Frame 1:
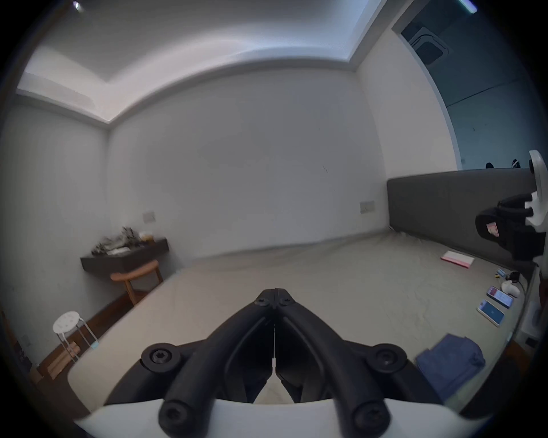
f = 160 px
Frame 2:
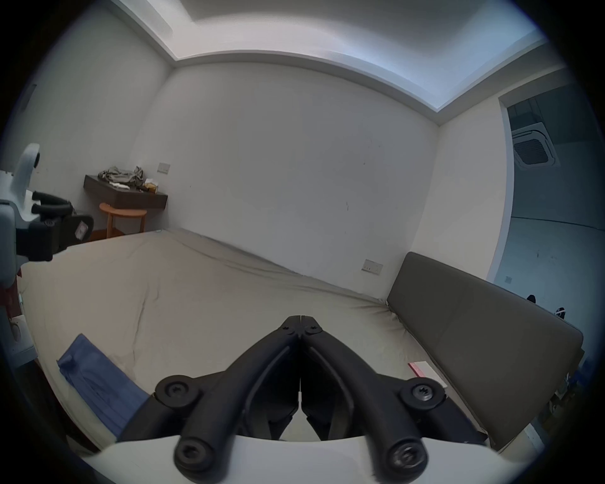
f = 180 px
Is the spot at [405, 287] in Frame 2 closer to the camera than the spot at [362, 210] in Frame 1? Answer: yes
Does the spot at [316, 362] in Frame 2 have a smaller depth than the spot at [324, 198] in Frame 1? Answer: yes
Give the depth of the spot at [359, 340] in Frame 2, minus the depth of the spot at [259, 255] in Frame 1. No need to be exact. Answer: -0.5 m
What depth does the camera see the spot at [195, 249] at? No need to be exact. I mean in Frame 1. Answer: approximately 1.4 m
